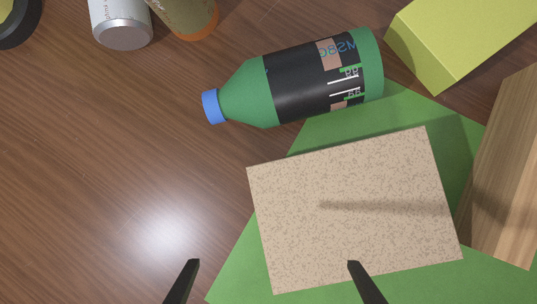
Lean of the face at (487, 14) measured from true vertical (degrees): 90
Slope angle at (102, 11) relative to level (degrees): 5
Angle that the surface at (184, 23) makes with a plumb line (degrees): 0
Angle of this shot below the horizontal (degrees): 81
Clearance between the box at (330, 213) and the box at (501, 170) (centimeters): 1.2
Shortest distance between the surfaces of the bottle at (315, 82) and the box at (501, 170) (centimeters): 9.7
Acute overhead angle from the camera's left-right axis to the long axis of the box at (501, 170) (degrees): 68
